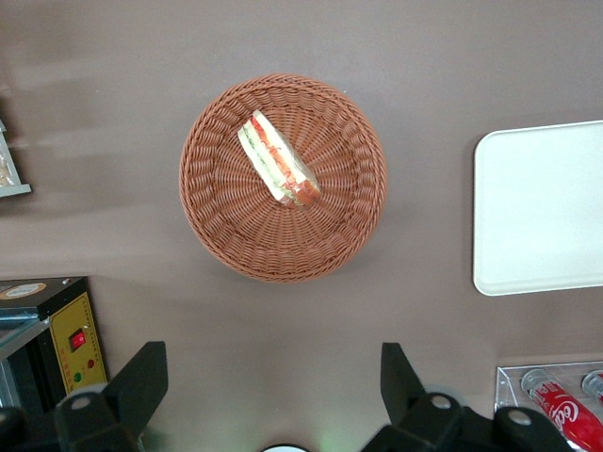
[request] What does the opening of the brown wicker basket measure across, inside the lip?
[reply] approximately 27 centimetres
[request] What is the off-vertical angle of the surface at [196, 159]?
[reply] approximately 29 deg
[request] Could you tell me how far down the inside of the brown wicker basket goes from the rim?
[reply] approximately 5 centimetres
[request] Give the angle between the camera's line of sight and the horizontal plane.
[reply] approximately 77 deg
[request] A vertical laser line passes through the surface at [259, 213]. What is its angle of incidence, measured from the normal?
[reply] approximately 0 deg
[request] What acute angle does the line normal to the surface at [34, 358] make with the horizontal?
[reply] approximately 73 deg
